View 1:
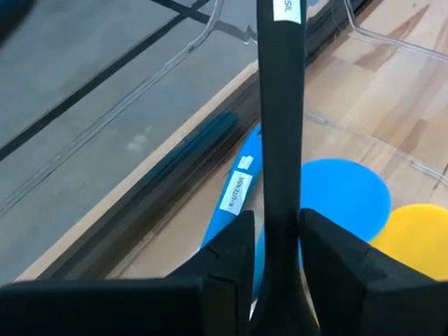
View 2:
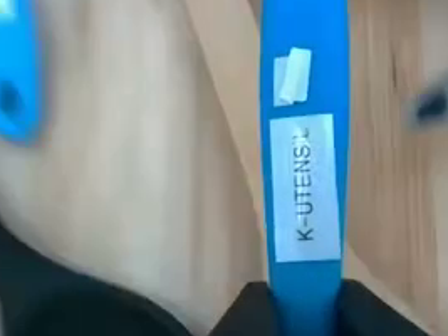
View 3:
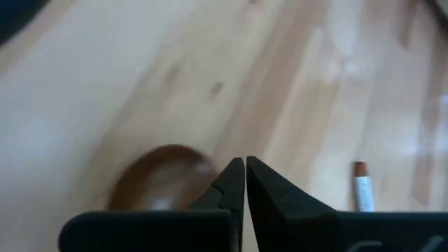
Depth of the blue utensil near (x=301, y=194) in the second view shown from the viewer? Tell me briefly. Looks like 0.10 metres.
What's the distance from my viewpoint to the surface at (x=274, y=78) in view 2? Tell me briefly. Close to 0.10 metres.
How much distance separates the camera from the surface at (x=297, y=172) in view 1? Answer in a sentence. The depth is 0.11 metres.
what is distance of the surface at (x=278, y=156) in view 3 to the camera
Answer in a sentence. The camera is 0.15 metres from the surface at (x=278, y=156) in view 3.
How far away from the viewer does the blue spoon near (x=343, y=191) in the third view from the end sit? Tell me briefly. About 0.15 metres.
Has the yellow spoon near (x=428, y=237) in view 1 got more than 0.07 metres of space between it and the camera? Yep.
